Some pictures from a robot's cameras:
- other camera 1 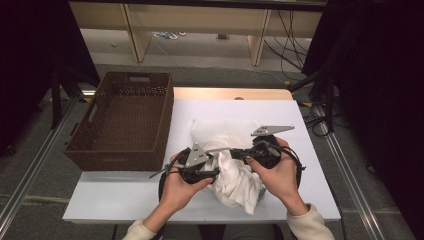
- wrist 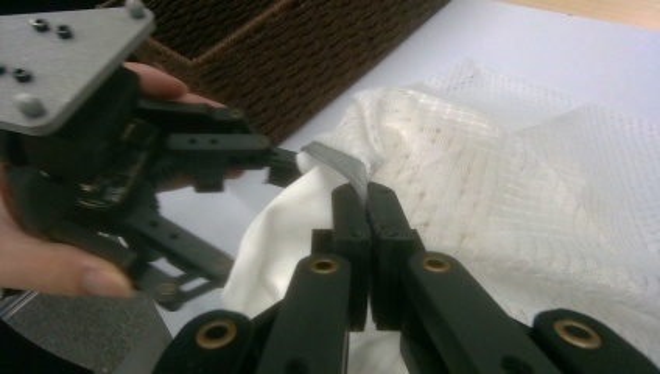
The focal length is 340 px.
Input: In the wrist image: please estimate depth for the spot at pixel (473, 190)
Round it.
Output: 22 centimeters
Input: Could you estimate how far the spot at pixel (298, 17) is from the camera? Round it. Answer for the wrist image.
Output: 29 centimeters
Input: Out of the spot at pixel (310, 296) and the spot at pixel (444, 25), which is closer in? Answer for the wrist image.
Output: The spot at pixel (310, 296)
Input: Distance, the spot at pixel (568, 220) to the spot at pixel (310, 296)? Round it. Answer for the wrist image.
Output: 23 centimeters
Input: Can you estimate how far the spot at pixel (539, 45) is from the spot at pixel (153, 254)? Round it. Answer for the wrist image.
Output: 38 centimeters
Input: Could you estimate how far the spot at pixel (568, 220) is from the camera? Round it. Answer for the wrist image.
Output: 22 centimeters
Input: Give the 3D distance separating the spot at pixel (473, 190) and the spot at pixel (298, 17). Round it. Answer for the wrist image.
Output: 20 centimeters
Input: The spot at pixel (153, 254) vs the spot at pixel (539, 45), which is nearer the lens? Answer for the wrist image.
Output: The spot at pixel (153, 254)
